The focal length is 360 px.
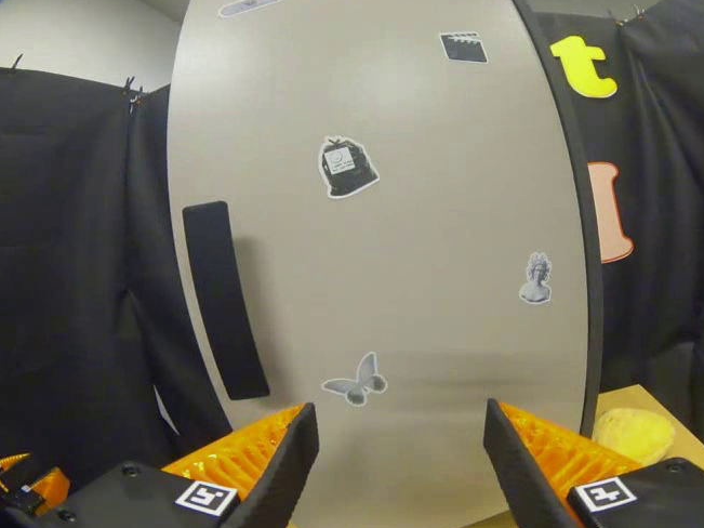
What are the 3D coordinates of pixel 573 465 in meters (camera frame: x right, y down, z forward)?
(0.067, 0.074, 0.075)

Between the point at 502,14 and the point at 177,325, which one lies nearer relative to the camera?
the point at 502,14

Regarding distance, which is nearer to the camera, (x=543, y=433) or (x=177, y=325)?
(x=543, y=433)

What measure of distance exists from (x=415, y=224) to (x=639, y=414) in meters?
0.571

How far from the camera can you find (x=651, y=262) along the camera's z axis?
66.2cm

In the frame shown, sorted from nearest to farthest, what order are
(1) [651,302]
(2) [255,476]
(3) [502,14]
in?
(2) [255,476], (3) [502,14], (1) [651,302]

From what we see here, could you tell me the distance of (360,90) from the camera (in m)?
0.259

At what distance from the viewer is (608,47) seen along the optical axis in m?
0.614

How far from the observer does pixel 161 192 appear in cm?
83.2

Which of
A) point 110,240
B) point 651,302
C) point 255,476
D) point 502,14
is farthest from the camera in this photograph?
point 110,240

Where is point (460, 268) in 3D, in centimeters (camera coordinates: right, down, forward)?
(8.8, 0.5, 27.2)

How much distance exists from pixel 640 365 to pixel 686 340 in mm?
164

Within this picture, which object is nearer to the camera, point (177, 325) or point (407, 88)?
point (407, 88)

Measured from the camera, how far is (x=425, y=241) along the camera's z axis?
0.887ft

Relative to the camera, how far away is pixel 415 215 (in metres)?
0.268

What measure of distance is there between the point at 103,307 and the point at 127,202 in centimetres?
34.0

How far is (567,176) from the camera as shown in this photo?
0.263 meters

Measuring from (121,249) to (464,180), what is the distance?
0.929 m

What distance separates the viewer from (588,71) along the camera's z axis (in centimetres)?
65.0

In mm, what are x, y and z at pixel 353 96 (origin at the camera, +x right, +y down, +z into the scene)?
(-3, -159, 260)

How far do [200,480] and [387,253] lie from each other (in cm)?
22.3

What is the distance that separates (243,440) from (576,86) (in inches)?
41.21

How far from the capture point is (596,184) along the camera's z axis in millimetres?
685
